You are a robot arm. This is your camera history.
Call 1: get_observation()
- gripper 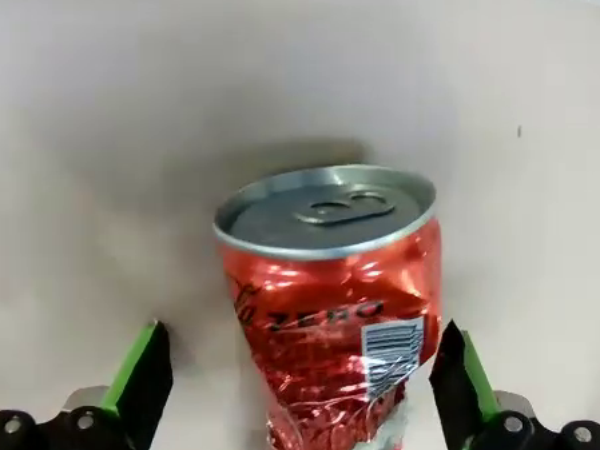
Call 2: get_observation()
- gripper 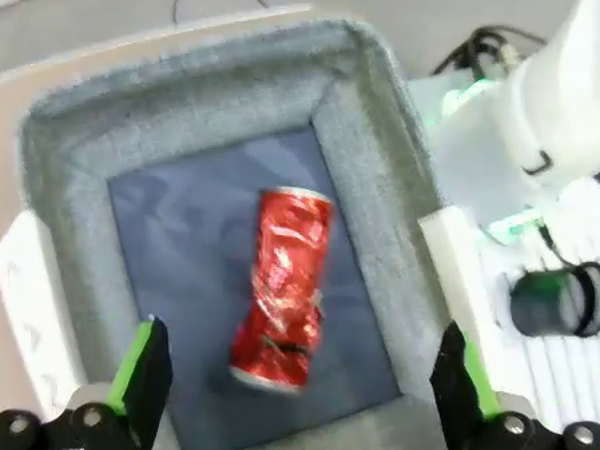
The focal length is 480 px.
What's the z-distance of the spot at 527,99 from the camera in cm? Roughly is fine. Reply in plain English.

The picture puts the spot at 527,99 at a depth of 35 cm.

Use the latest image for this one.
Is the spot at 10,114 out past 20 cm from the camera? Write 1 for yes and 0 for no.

1

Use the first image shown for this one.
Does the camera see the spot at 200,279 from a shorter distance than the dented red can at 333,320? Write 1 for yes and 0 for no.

0

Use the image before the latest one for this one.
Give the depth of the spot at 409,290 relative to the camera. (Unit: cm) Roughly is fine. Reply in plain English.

Relative to the camera, the spot at 409,290 sits at a depth of 11 cm.

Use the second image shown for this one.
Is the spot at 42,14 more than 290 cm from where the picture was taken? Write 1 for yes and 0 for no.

0

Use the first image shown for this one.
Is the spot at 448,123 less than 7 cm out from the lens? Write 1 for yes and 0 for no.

0

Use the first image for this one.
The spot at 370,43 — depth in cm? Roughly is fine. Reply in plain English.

From the lens, the spot at 370,43 is about 15 cm away.

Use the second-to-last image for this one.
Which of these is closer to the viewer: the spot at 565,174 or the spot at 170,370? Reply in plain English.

Checking the spot at 565,174 against the spot at 170,370, the one with less depth is the spot at 170,370.

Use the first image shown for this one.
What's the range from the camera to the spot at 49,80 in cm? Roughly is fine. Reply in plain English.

Measured from the camera, the spot at 49,80 is 11 cm away.

